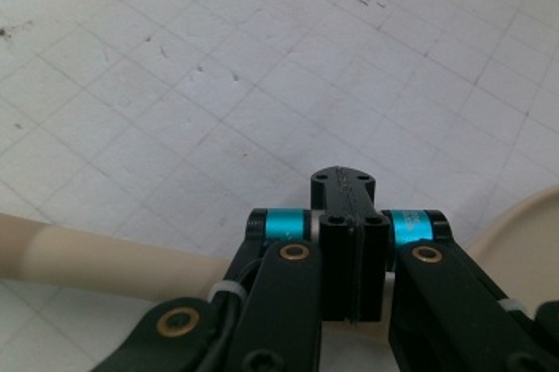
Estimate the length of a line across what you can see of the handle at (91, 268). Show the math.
True size: about 1.5 cm
Edges: (87, 288), (98, 235)
Size in the image = sqrt((98 - 87)^2 + (288 - 235)^2) = 54 px
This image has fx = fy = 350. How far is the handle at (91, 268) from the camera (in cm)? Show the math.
Depth = focal length * true size / size in the image = 350 * 1.5 / 54 = 9.7 cm
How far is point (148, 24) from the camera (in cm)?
13.9
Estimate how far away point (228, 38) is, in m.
0.141
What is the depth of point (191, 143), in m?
0.120
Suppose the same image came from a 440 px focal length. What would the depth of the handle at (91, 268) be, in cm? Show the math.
Depth = focal length * true size / size in the image = 440 * 1.5 / 54 = 12.2 cm
